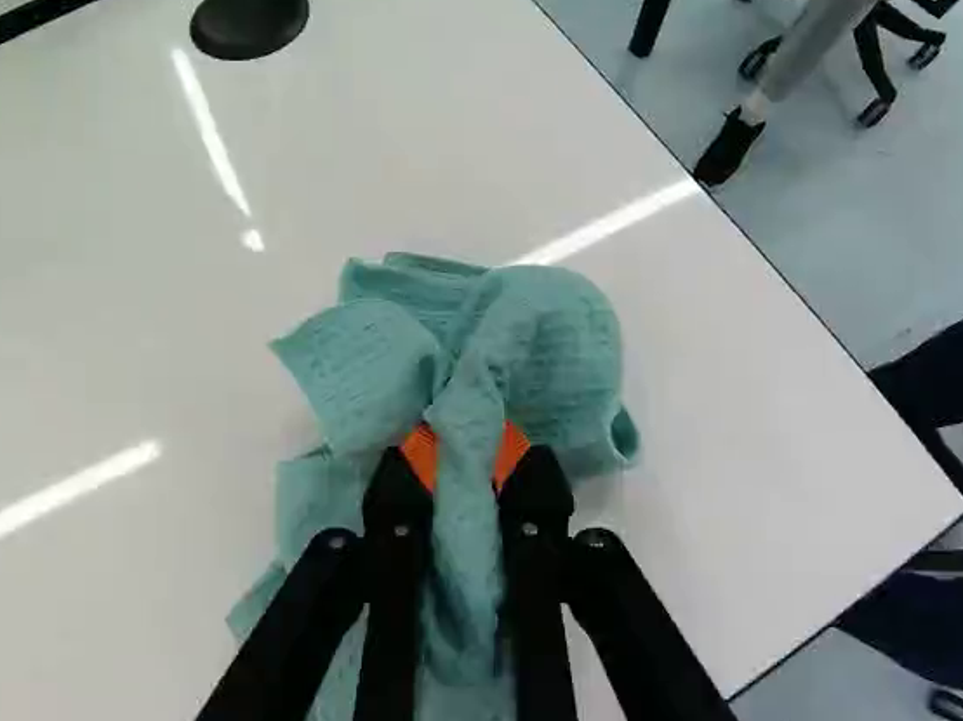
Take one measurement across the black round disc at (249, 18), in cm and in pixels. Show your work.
Real size ~ 8.9 cm
Endpoints: (189, 28), (307, 9)
Apparent size = sqrt((307 - 189)**2 + (28 - 9)**2) = 120 px
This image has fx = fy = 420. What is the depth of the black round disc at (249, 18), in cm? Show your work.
Depth = focal length * real size / apparent size = 420 * 8.9 / 120 = 31.1 cm
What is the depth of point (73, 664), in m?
0.181
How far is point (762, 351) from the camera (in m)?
0.222
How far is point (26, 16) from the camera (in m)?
0.315
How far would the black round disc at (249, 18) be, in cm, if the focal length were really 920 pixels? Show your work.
Depth = focal length * real size / apparent size = 920 * 8.9 / 120 = 68.2 cm
